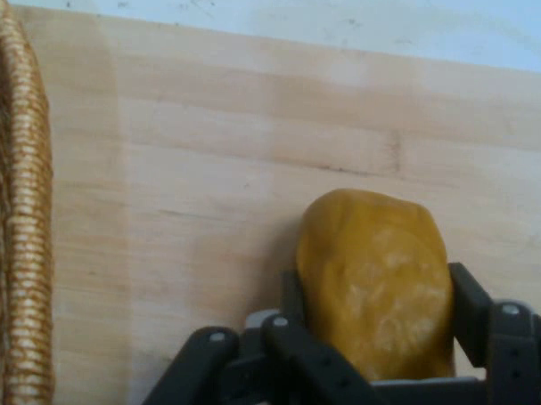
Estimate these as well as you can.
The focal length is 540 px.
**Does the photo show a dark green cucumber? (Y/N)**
N.

**camera to the spot at pixel (528, 97) distance pls
(in centimetres) Write numbers in words.**
Twenty-seven centimetres.

**How far back from the lens is the spot at pixel (28, 391)? (in centimetres) Write numbers in words.**
Fourteen centimetres.

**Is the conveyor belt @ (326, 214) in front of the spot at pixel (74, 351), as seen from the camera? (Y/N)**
No conveyor belt visible.

**For the log: distance between the spot at pixel (149, 124) and the board @ (211, 171)? (in centimetres) Write numbers in words.**
Four centimetres.

